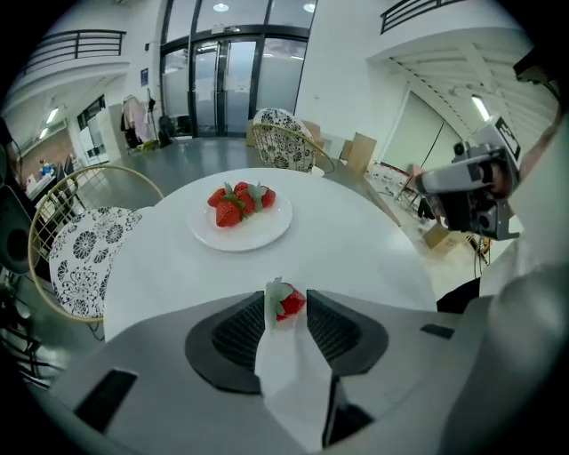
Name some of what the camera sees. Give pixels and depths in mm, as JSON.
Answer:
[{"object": "small red strawberry", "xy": [291, 306], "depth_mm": 108}, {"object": "white plate", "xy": [257, 237], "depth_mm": 162}, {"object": "round white bench", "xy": [356, 259], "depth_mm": 171}]

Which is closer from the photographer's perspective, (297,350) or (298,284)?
(297,350)

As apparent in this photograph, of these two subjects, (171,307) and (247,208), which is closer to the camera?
(171,307)

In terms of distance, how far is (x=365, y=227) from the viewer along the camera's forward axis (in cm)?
22.3

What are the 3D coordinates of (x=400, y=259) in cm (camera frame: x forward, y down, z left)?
(18.2, 5.7, -19.1)

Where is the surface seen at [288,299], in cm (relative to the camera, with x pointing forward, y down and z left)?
(10.7, 6.4, -0.2)

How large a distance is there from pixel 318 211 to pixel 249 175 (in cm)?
17.0

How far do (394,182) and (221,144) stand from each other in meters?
4.588

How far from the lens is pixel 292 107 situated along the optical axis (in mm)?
2424

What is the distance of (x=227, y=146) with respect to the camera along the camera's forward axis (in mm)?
2543

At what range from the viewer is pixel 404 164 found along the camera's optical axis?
2936mm

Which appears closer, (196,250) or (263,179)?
(196,250)

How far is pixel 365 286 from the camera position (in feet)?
0.474

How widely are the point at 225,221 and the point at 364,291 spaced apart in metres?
0.190

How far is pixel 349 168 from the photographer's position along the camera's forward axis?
111.30 inches

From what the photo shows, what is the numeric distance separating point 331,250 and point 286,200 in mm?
108

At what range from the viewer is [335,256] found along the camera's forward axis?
16.9cm

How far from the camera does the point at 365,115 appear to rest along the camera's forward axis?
2200mm
